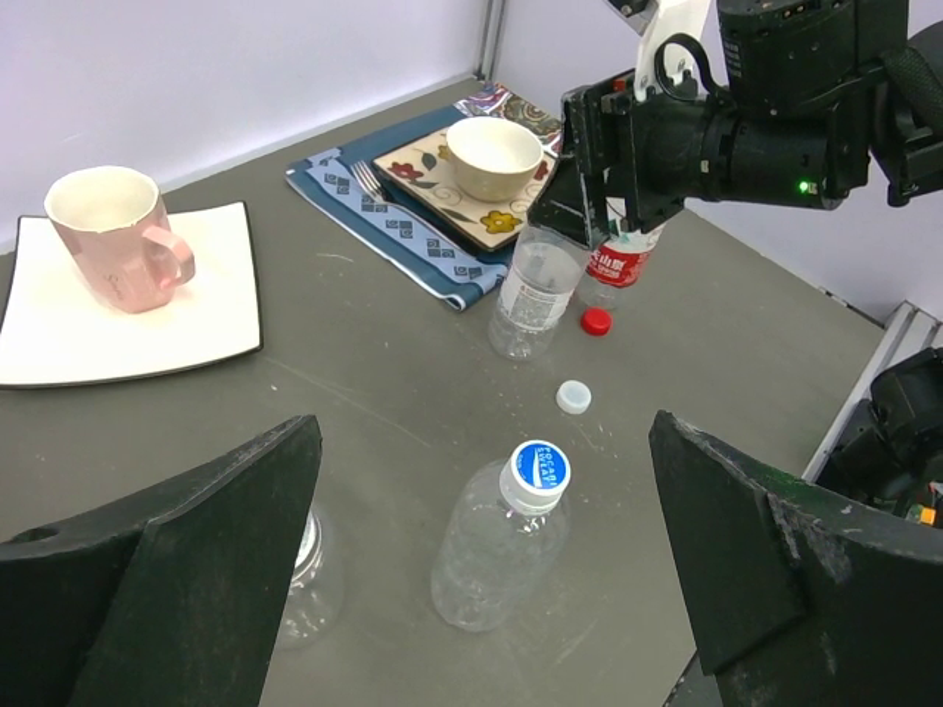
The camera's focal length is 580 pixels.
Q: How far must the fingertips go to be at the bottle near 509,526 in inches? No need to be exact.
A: Measured at the fingertips, my distance to the bottle near 509,526 is 6 inches.
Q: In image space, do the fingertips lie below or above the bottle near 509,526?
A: In the photo, the fingertips are above the bottle near 509,526.
